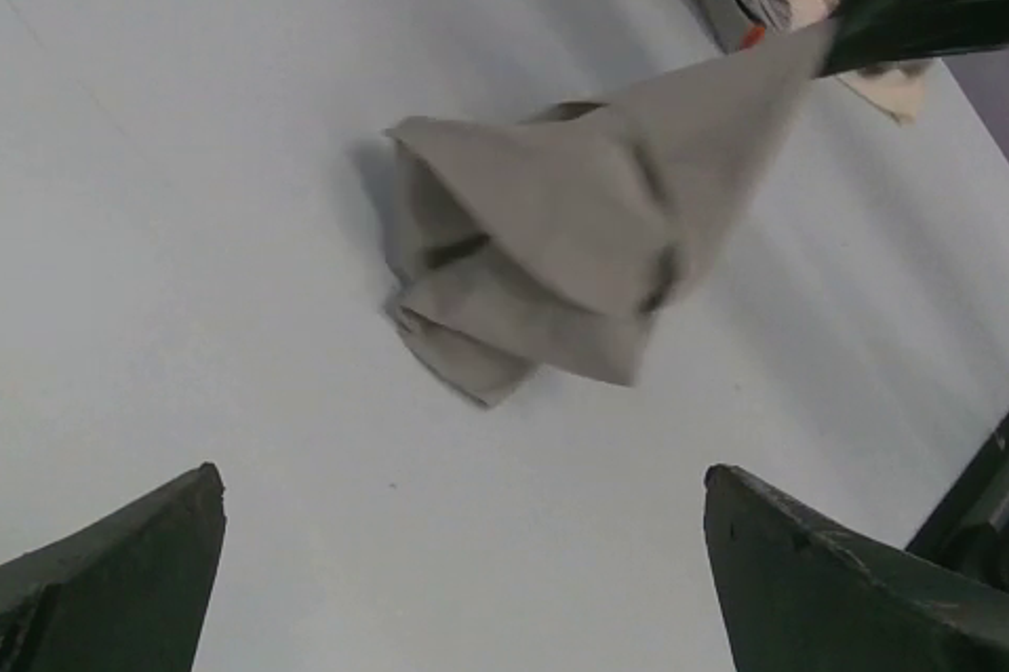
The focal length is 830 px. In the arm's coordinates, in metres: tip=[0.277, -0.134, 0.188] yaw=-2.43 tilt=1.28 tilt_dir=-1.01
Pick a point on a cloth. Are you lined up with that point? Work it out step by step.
Cloth: at (548, 234)
Where the gripper would land, going straight down: (249, 597)
Error right in the picture ≈ 0.092 m
Error up in the picture ≈ 0.139 m
Picture right, in the arm's axes = (cos(yaw), sin(yaw)) = (cos(-2.43), sin(-2.43)) = (-0.757, -0.653)
Picture up, in the arm's axes = (-sin(yaw), cos(yaw)) = (0.653, -0.757)
Move = error right × picture right + error up × picture up = 0.092 × (-0.757, -0.653) + 0.139 × (0.653, -0.757) = (0.021, -0.165) m
New position = tip + move = (0.277, -0.134) + (0.021, -0.165) = (0.298, -0.299) m
Length of the move = √(0.021² + (-0.165)²) = 0.166 m
Lined up (within 0.02 m)? 0.166 ≥ 0.02, so no
